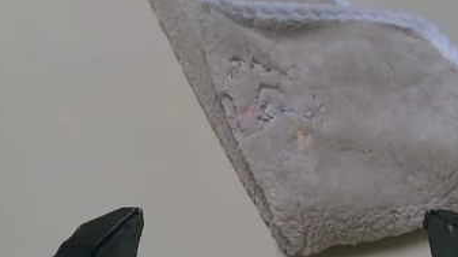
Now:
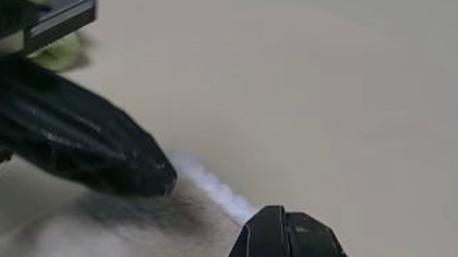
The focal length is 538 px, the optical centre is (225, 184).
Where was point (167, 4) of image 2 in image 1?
out of view
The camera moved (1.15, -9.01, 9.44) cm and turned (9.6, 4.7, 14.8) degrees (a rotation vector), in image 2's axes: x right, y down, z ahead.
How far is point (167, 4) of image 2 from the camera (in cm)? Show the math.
In image 1: out of view, so can't triangulate
Depth by eye ≈ 55.6 cm
